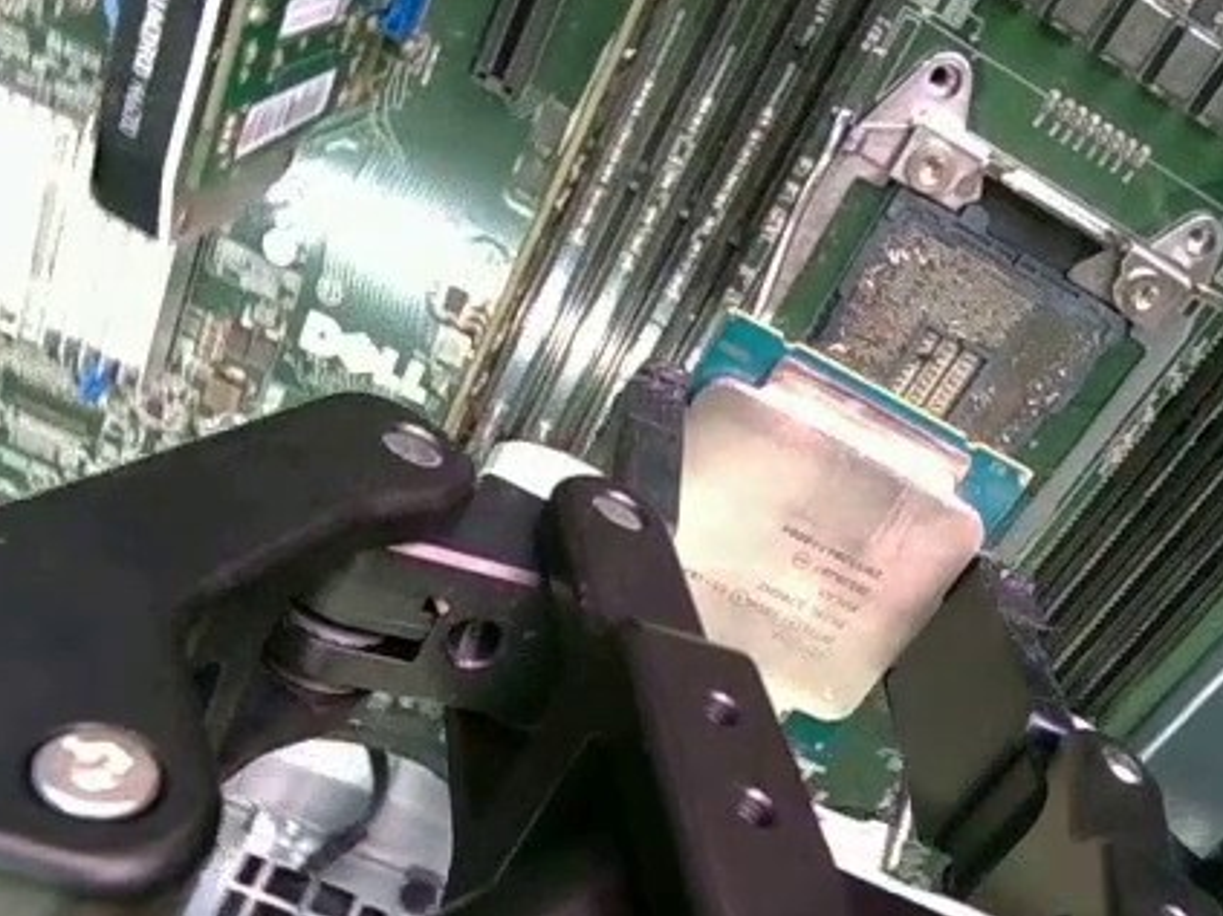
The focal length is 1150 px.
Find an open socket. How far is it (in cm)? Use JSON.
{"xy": [993, 313], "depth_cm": 21.6}
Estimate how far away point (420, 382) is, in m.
0.231
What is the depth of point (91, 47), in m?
0.199
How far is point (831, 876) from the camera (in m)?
0.076
